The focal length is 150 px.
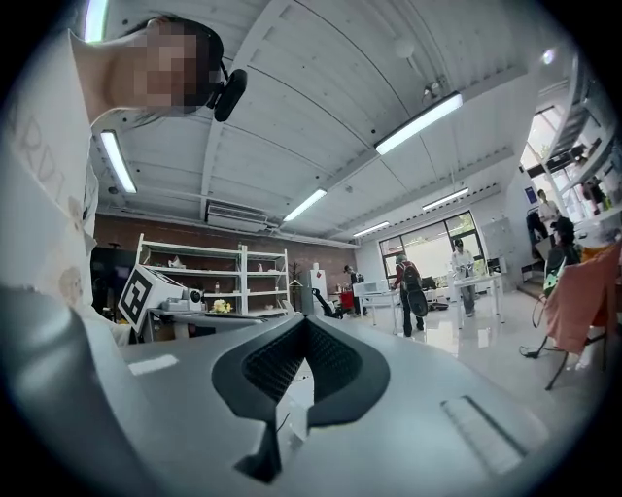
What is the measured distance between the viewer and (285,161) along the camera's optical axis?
2018mm

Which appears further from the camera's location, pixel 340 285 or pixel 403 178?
pixel 340 285

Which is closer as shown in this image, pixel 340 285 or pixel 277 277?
pixel 277 277

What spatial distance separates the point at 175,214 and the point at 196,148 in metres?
2.172

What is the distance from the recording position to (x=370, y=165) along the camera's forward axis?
86.43 inches

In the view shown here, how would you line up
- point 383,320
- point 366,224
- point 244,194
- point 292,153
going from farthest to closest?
point 366,224, point 383,320, point 244,194, point 292,153

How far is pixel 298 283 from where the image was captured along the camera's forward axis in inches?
145.38

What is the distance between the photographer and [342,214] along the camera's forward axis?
3.858 meters

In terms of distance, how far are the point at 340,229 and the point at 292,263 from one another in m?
1.834

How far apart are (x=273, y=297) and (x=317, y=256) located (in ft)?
6.711

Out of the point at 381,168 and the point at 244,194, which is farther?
the point at 244,194

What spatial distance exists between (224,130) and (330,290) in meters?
4.995

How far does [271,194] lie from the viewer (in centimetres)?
277.4

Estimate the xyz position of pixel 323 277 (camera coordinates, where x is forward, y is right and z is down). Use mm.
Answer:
(4099, 361, 954)

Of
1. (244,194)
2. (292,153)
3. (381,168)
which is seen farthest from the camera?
(244,194)

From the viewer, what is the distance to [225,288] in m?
2.947

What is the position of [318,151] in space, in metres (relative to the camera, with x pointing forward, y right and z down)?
(1.897, 0.112, -1.311)

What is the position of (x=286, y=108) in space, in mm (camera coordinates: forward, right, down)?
(1246, -262, -1471)

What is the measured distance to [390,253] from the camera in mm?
5264

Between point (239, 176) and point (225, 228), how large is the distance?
1484mm

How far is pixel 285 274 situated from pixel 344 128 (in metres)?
2.977

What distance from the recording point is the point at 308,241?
179.80 inches

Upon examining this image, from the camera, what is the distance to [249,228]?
334.1cm
